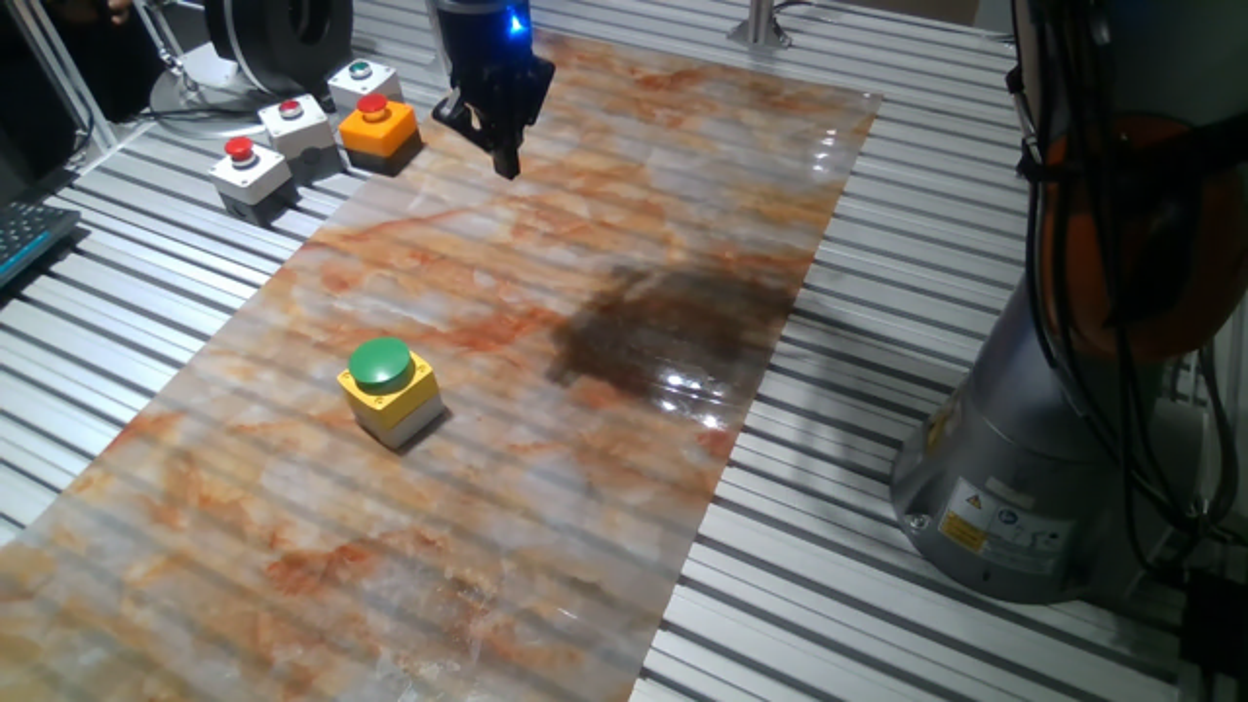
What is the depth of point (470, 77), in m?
0.737
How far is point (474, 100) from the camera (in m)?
0.753
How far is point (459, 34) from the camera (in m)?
0.710
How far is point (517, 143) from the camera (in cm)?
81.7
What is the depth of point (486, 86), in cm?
75.4
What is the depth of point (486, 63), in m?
0.722
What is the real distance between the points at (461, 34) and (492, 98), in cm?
6.5
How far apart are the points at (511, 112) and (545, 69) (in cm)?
4.9
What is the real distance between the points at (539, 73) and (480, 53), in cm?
9.2
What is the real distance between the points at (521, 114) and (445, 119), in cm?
7.7
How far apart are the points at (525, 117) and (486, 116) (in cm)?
4.3
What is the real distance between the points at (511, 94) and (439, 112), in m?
0.069
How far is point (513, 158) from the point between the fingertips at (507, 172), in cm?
1.7
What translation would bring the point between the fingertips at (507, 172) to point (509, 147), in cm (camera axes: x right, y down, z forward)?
0.4, -2.0, -1.9
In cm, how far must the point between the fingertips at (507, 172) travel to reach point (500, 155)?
3.2
